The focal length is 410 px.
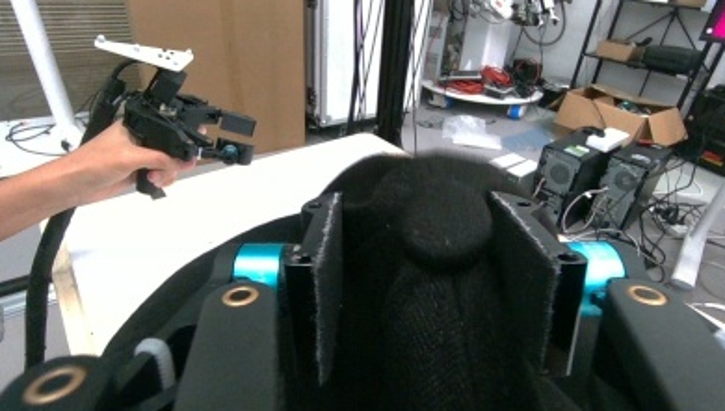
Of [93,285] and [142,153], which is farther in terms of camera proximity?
[93,285]

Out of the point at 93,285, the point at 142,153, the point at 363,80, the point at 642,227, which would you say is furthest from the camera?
the point at 642,227

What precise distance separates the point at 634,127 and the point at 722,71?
929mm

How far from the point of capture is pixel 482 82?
2.880 metres

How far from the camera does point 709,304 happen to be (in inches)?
53.13

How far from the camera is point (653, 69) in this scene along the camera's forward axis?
250.8 cm

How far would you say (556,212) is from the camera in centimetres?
162.8

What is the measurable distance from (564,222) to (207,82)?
1607 mm

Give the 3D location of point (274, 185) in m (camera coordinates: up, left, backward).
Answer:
(0.033, 0.143, -0.664)

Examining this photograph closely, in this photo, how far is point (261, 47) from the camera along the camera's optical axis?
5.900 ft

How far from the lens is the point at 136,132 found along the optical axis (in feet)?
1.334

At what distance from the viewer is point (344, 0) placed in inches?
71.72

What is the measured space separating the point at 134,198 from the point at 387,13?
3.574 ft

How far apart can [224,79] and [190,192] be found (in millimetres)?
1301

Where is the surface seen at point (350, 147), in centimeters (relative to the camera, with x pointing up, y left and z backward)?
(11.5, 2.3, -80.6)

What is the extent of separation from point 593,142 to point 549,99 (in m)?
1.612

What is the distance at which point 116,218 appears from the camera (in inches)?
22.27

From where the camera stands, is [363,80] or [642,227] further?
[642,227]

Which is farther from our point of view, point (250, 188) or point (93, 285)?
point (250, 188)

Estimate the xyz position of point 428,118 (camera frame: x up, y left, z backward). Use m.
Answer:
(0.594, -0.451, -2.734)

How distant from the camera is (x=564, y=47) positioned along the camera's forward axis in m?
3.018

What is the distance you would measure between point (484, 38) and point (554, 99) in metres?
0.718

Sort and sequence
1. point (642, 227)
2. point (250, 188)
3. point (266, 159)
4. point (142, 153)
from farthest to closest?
point (642, 227) → point (266, 159) → point (250, 188) → point (142, 153)
